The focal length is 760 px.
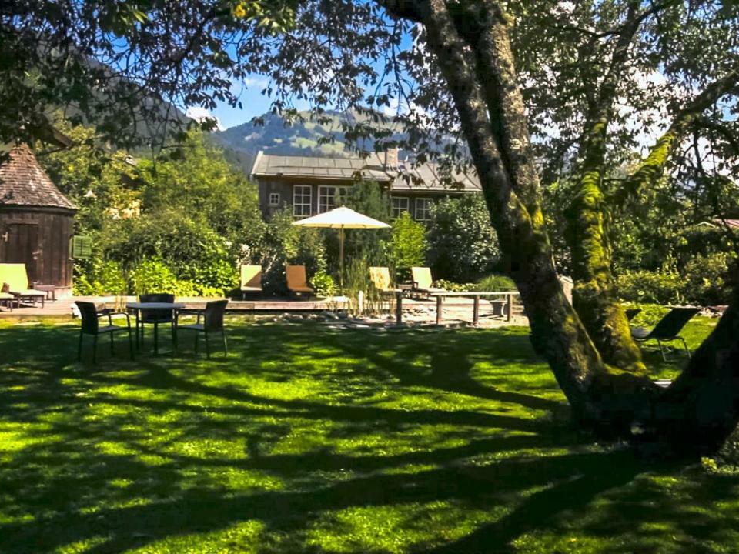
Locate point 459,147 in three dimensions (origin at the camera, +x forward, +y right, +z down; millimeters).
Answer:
(9785, 1174, -1681)

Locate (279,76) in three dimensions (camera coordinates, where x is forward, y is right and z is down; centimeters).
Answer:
(1017, -119, -266)

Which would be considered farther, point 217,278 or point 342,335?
point 217,278

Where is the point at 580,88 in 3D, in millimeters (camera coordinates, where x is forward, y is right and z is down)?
(9049, 2545, -2276)

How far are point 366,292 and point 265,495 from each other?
439 inches

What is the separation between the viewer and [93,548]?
3782 millimetres

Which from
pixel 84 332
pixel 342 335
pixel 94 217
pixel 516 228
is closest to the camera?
pixel 516 228

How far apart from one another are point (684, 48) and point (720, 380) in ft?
21.4

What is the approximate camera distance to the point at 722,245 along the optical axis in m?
8.72

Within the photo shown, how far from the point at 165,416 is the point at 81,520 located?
2.48 meters

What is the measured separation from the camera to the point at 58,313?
1518 centimetres

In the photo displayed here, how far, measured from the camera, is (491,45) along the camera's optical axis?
5873mm

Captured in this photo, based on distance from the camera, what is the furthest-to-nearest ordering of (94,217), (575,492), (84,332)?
1. (94,217)
2. (84,332)
3. (575,492)

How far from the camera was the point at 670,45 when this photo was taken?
394 inches

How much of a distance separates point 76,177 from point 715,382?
26.6 meters

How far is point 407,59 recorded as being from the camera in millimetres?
9387

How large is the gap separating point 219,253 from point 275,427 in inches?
541

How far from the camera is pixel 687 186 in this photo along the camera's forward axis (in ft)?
31.5

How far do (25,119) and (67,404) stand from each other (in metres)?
2.92

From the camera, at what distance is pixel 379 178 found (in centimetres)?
2876

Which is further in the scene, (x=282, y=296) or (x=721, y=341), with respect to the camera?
(x=282, y=296)

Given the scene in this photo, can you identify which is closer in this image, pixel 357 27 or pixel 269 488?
pixel 269 488

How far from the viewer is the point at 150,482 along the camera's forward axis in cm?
483
